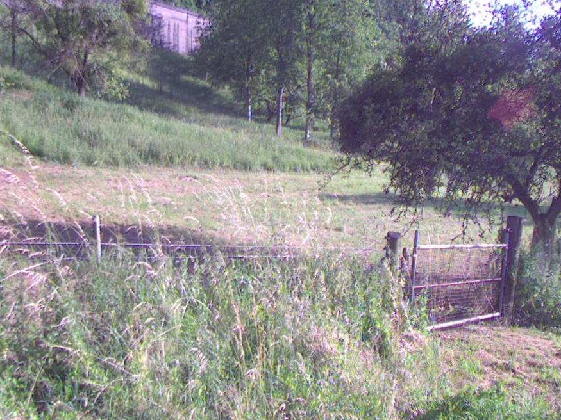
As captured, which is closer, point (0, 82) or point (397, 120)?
point (0, 82)

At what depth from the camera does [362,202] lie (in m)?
27.2

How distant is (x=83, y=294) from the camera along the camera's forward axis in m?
4.63

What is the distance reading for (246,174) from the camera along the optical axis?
1234 inches

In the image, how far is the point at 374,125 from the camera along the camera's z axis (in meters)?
14.2

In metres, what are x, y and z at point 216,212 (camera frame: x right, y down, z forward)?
(-2.07, 0.09, 20.17)

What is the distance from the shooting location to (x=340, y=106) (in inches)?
614

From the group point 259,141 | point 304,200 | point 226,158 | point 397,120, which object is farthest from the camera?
point 259,141

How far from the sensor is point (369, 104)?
14757 mm

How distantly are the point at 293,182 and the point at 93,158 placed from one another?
9342 mm

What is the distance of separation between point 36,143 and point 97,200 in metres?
9.81

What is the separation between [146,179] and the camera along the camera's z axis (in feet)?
81.9

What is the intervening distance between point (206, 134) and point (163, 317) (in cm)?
3101

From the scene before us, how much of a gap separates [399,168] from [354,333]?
9.76 meters

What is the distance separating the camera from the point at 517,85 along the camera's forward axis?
1494cm

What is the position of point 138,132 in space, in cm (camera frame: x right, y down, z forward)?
(-697, -366, 3076)

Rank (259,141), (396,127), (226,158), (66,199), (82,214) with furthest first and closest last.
(259,141), (226,158), (66,199), (82,214), (396,127)

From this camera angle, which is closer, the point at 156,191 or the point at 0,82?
the point at 0,82

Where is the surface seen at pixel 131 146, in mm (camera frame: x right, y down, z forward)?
(-7033, -2892, 29414)

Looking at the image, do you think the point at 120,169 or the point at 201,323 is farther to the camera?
the point at 120,169

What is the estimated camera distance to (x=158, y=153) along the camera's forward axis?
1179 inches

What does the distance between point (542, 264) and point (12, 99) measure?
25995mm

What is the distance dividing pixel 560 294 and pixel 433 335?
426 centimetres
